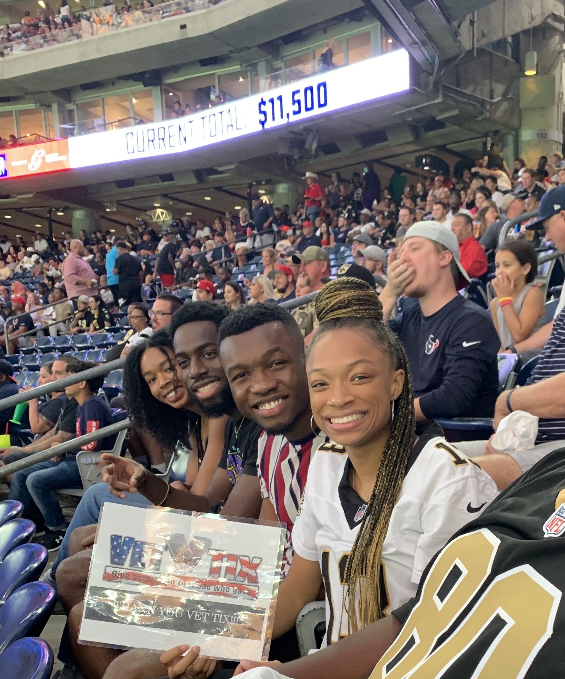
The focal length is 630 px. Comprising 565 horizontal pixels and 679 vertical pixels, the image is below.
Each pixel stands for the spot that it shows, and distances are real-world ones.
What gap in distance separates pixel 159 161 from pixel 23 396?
14.9 metres

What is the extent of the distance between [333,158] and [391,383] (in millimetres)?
15985

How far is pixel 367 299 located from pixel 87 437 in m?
2.53

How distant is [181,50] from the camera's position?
16.5 m

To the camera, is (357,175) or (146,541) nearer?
(146,541)

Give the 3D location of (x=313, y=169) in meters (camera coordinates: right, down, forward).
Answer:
(0.87, -4.72, 17.52)

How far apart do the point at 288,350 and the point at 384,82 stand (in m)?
11.5

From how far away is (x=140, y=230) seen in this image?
19609 millimetres

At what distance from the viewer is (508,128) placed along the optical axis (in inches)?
568

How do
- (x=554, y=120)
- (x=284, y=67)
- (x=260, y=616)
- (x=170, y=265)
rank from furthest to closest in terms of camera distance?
(x=284, y=67)
(x=554, y=120)
(x=170, y=265)
(x=260, y=616)

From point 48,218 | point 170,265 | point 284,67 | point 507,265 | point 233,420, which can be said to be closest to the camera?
point 233,420

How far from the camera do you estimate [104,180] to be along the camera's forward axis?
19.1 metres

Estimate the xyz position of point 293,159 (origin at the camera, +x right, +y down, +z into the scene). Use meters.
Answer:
(0.31, -4.88, 17.19)

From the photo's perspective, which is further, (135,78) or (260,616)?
(135,78)

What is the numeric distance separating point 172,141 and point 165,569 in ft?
51.6

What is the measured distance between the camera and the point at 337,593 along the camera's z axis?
1.38 meters

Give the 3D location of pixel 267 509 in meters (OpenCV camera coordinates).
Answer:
(-0.04, 0.51, 1.89)

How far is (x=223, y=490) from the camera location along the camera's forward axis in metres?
2.35

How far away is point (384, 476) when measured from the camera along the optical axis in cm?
136

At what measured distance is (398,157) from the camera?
16406 millimetres

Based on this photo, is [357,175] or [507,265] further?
[357,175]

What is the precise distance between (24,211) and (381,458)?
23.8 metres

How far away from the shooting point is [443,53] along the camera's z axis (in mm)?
11398
